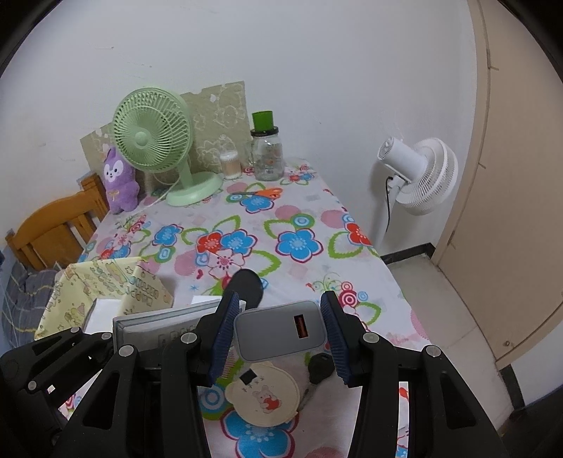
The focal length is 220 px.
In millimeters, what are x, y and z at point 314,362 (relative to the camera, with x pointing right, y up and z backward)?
(40, -142, -224)

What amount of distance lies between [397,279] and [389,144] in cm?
86.3

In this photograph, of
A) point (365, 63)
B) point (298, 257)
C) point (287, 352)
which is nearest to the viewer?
point (287, 352)

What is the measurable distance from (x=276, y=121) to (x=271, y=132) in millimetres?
154

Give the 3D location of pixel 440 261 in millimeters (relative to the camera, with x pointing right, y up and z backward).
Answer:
(1039, -135, -1125)

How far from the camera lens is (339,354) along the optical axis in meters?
0.08

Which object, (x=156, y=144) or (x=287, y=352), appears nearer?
(x=287, y=352)

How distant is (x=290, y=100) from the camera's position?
57.0 centimetres

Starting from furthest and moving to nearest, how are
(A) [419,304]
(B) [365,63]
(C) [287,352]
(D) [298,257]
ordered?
(A) [419,304] > (B) [365,63] > (D) [298,257] > (C) [287,352]

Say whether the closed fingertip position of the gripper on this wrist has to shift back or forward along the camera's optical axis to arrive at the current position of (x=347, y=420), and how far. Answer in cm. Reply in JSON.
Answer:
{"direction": "forward", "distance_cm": 3.7}

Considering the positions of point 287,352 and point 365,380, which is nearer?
point 365,380

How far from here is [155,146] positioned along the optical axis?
15.14 inches

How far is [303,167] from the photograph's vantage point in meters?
0.64

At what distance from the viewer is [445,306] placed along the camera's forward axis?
95.2 centimetres

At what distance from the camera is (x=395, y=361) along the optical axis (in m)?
0.06

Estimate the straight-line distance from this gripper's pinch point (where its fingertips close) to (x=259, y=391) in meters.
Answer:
0.15

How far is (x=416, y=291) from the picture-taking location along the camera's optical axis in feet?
3.52

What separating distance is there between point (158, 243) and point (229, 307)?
400 mm

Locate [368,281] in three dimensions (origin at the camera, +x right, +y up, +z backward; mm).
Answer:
(135, -61, -308)

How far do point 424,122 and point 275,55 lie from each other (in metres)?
0.64

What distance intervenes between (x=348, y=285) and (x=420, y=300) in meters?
1.04

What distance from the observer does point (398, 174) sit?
2.053 ft

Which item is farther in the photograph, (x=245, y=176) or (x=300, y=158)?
(x=300, y=158)

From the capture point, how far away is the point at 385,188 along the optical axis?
0.84 metres

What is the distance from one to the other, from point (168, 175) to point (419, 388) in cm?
77.6

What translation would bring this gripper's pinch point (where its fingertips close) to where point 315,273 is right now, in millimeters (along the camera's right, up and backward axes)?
(53, -13, -202)

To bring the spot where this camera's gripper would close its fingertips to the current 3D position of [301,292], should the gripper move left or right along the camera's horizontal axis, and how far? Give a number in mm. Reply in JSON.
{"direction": "right", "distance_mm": 30}
